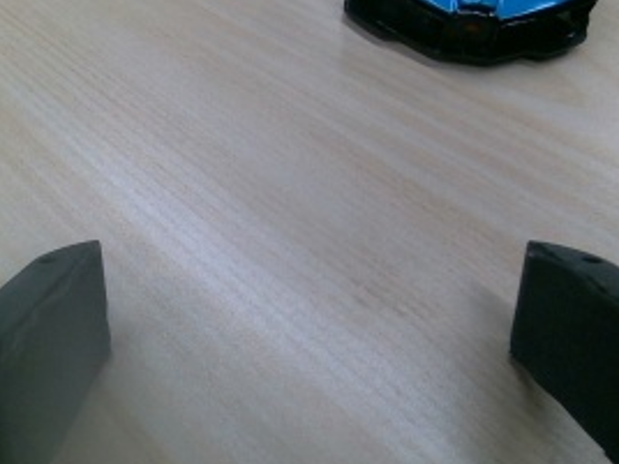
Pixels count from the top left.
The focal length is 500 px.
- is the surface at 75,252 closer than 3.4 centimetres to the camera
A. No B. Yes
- A
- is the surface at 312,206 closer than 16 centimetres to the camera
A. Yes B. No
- A
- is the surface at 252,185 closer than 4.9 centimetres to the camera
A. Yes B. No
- B
